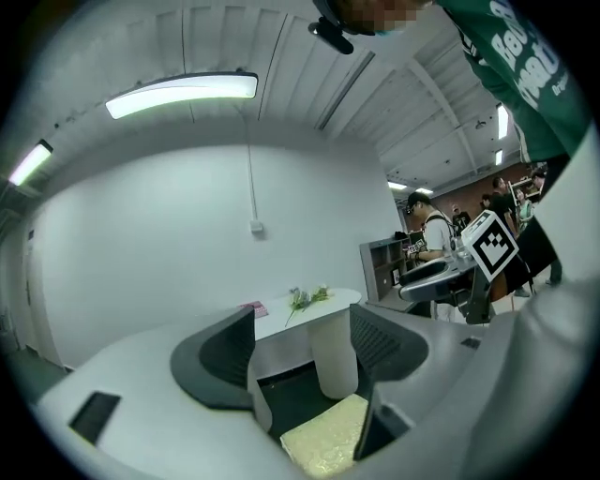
Tell me the distance between the point at (x=375, y=286) and the table located at (x=309, y=302). Answer in metres. Leave out the unit.
0.85
Work out how far the table located at (x=309, y=302) is from the camera's viewpoint. Answer in metres. Leave out the unit.
0.81
Which is nearest the camera out of the point at (x=204, y=141) and the point at (x=340, y=147)?
point at (x=204, y=141)
Roughly how far is the point at (x=340, y=147) from the point at (x=337, y=110) in the actual scene? Answer in metres. Leave out the unit.
0.47
Which one is less deep in the scene, the point at (x=381, y=133) or the point at (x=337, y=110)?
point at (x=337, y=110)
Which one is more in the foreground, the point at (x=369, y=215) or the point at (x=288, y=263)?
point at (x=288, y=263)
Find out if the point at (x=375, y=286) is farther than 3 metres from the camera
Return a boolean.
false
Measure the straight-line distance from the point at (x=204, y=141) to the point at (x=288, y=263). Answer in metres. Leave out the unit.
1.40
